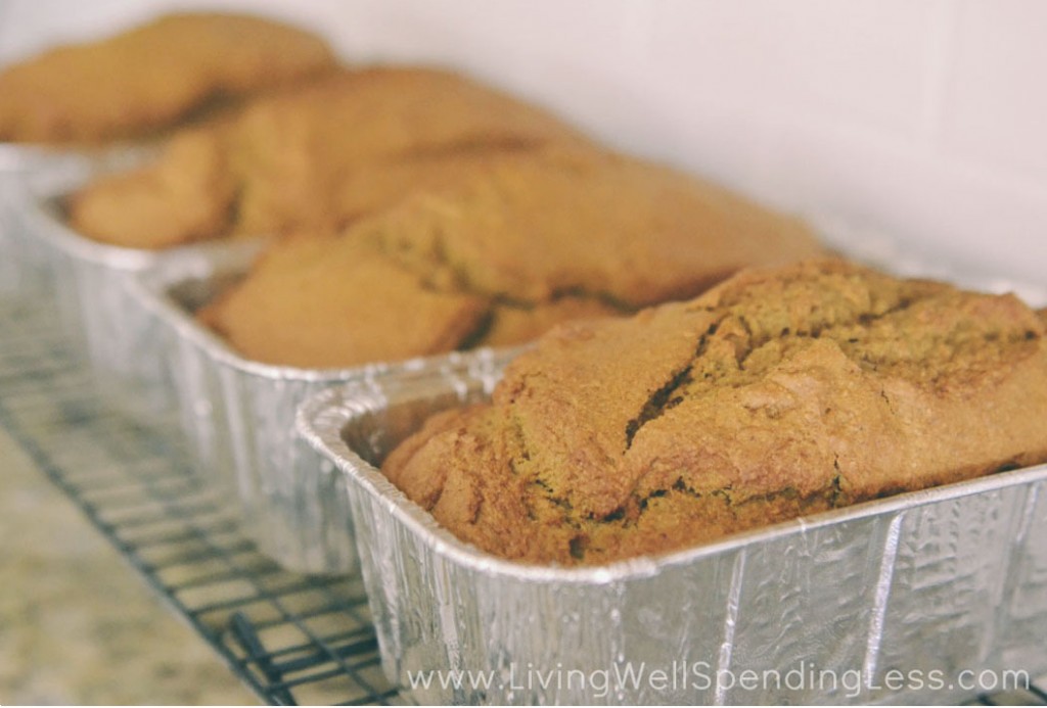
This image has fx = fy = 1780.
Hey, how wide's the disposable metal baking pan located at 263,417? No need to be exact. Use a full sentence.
Edge to edge, the disposable metal baking pan located at 263,417 spans 10 cm.
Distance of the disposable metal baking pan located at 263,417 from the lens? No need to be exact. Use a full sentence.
The camera's distance to the disposable metal baking pan located at 263,417 comes out to 50 cm.
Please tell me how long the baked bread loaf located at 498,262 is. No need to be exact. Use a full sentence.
At full length, the baked bread loaf located at 498,262 measures close to 18 cm.
